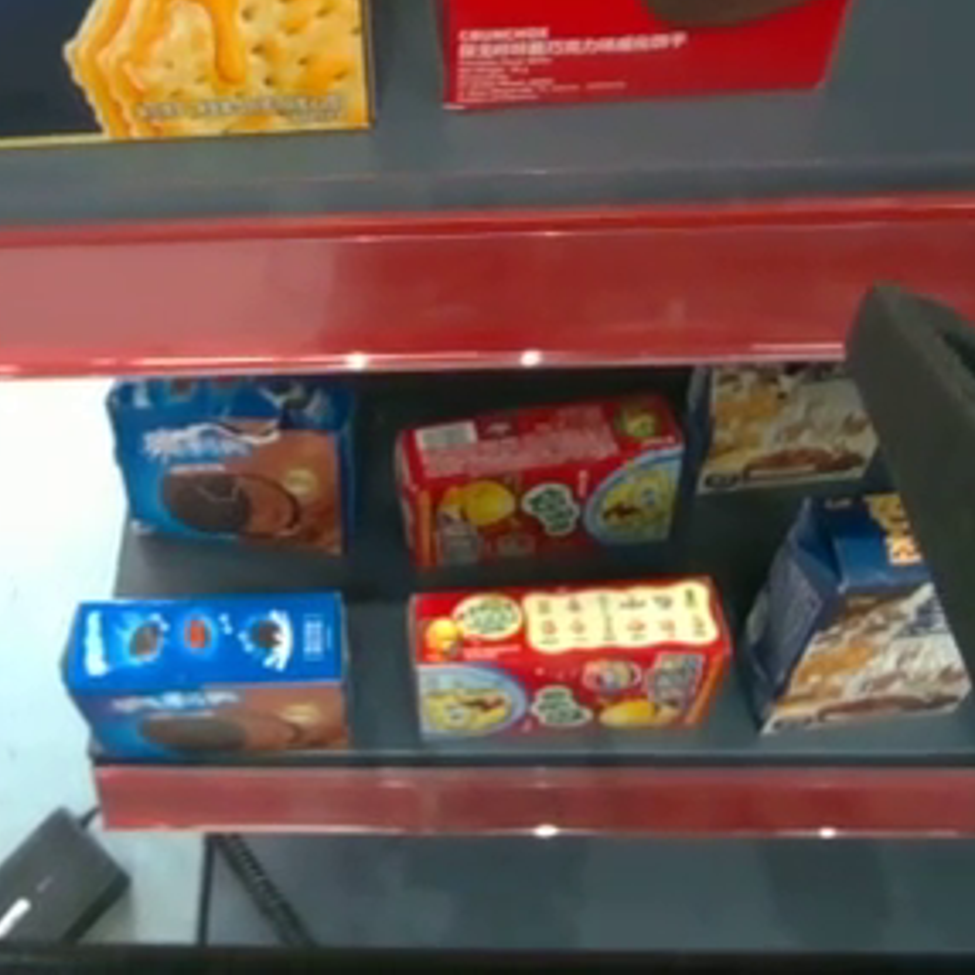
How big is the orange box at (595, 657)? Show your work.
Actual size ~ 14.0 cm
Opposite edges: (418, 668), (728, 649)
Size in the image = sqrt((728 - 418)**2 + (668 - 649)**2) = 311 px
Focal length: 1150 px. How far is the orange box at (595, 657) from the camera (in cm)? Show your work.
Depth = focal length * actual size / size in the image = 1150 * 14.0 / 311 = 51.8 cm
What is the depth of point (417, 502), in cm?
56.6
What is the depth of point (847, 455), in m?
0.60
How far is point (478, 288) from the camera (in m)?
0.28
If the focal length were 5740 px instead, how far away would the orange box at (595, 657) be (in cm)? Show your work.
Depth = focal length * actual size / size in the image = 5740 * 14.0 / 311 = 258.4 cm
